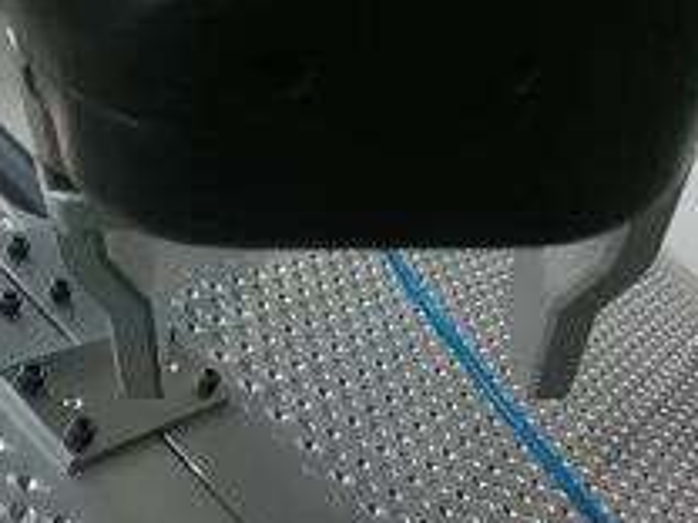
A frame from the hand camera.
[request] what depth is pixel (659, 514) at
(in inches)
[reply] Around 22.9in.
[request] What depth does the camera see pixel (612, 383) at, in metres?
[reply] About 0.691m from the camera.
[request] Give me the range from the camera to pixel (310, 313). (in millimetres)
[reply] Roughly 547mm from the viewpoint.
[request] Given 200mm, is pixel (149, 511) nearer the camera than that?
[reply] No
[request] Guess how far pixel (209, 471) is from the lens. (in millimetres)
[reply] Looks like 403mm.
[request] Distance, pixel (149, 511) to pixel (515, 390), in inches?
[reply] Close to 11.4in.
